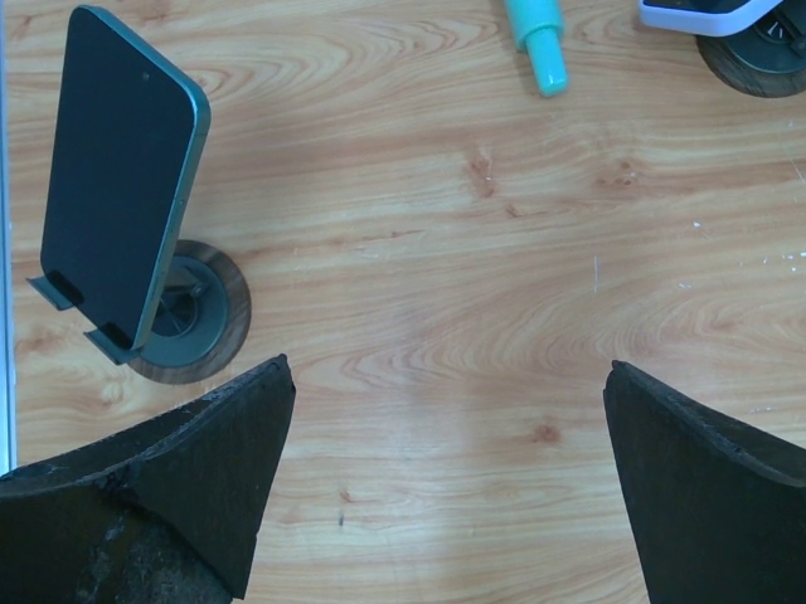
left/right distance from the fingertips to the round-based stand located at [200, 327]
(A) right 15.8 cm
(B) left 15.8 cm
B
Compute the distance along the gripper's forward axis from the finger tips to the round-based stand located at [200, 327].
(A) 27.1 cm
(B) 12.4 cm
B
